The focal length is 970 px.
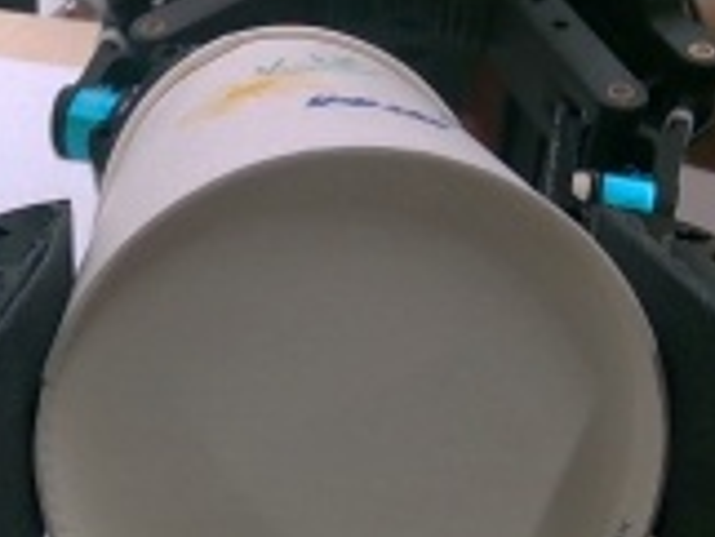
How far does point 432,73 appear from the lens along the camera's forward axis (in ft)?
0.732

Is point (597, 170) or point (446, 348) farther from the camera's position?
point (597, 170)

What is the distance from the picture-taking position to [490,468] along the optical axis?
8.5 cm

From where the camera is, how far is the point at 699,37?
195 mm

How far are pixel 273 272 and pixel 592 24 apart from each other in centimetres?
15.5

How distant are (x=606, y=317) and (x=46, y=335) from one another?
0.050 meters

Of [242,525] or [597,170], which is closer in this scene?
[242,525]

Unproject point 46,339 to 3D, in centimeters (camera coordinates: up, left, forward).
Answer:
(-0.7, 2.9, 8.8)

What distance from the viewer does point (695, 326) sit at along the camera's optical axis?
91 millimetres

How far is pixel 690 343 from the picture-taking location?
91 millimetres

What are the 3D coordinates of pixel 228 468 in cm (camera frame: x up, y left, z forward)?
(-1.7, 1.1, 8.1)

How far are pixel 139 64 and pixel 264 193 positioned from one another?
0.411 ft

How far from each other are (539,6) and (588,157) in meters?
0.040

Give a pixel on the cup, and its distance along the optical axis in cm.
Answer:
(348,450), 8.3 cm

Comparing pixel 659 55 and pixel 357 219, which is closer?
pixel 357 219

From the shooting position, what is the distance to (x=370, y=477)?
0.275 feet

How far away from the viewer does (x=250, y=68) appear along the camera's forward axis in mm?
127

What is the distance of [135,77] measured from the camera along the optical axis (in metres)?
0.192
